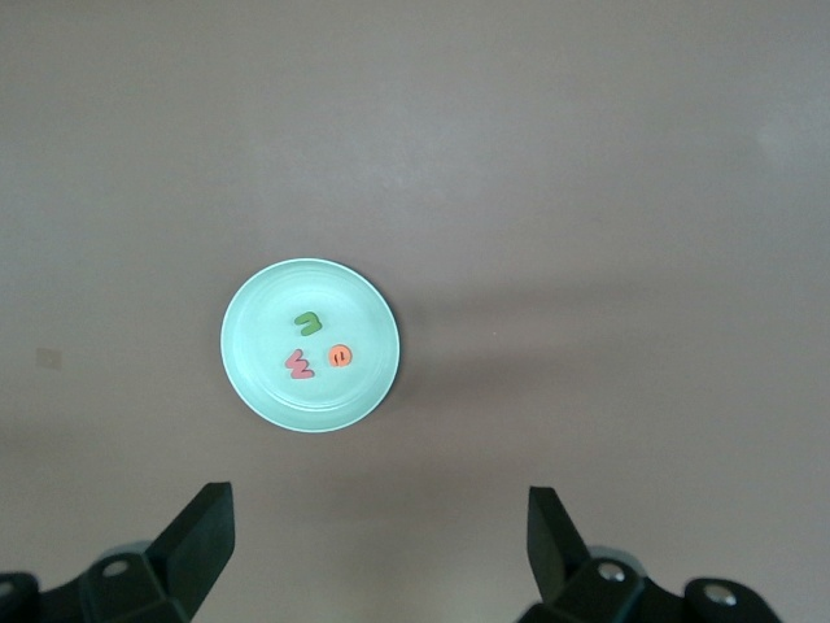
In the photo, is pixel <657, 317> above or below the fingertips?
In the photo, pixel <657, 317> is above the fingertips.
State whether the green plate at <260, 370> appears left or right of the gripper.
The green plate at <260, 370> is positioned to the gripper's left.
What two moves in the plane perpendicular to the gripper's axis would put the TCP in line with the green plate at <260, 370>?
The sideways and vertical offset from the gripper's axis to the green plate at <260, 370> is 16.7 centimeters left and 5.3 centimeters down.
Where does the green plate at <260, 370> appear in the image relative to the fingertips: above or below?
In the image, the green plate at <260, 370> is above the fingertips.
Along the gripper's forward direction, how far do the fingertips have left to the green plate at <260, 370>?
Depth-wise, along the approach, the green plate at <260, 370> lies in front of the fingers by 41.0 centimeters.
